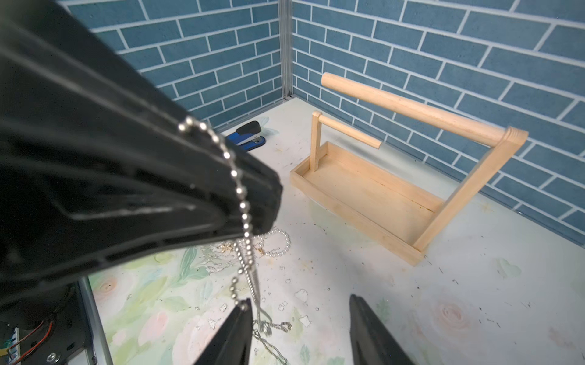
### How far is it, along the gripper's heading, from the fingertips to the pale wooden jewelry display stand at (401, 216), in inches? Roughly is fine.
12

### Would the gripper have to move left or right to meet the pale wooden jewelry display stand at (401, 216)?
right

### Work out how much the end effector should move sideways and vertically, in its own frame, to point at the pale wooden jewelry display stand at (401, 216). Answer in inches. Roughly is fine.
9 to the right, then 6 down

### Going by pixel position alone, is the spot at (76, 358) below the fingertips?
yes

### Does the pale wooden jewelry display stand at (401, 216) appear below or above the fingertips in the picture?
above

